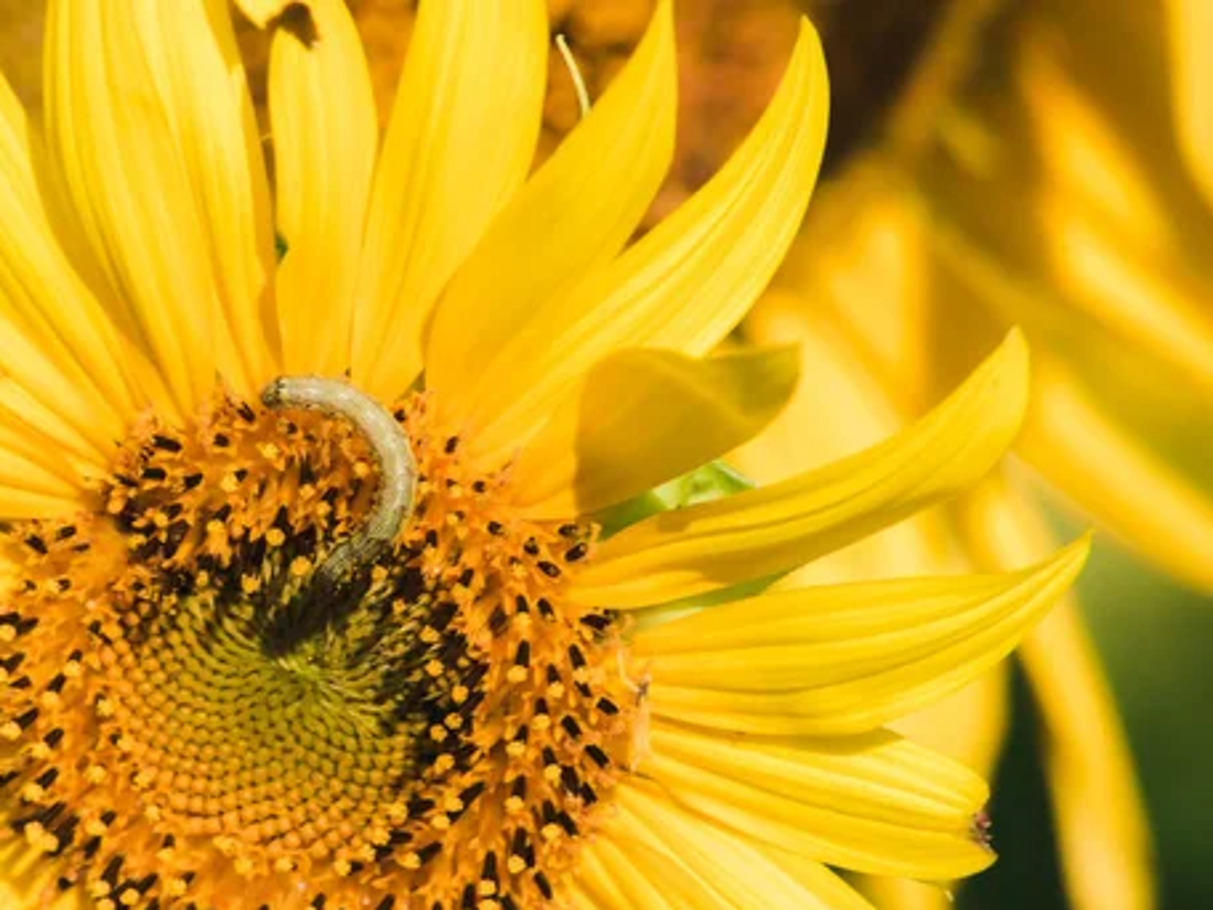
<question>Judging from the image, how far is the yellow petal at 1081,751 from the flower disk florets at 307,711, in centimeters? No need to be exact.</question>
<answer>~10 centimeters</answer>
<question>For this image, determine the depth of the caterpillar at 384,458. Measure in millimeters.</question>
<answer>~341 millimeters</answer>
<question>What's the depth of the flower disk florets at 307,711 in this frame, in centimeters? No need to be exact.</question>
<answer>~38 centimeters</answer>
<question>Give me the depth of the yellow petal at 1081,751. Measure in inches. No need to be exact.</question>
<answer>~16 inches</answer>
